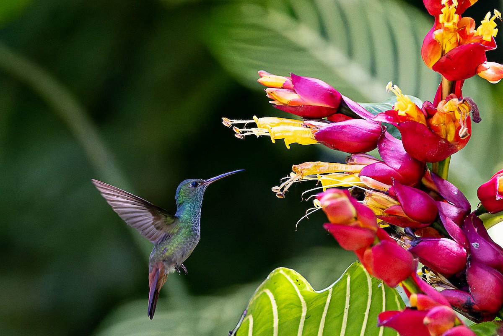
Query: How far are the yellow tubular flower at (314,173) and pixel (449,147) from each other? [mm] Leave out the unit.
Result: 68
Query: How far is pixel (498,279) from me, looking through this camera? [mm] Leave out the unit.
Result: 320
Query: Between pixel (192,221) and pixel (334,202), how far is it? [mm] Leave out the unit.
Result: 272
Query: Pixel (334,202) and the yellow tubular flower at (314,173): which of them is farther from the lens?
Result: yellow tubular flower at (314,173)
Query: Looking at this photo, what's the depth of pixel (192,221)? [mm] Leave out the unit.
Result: 538
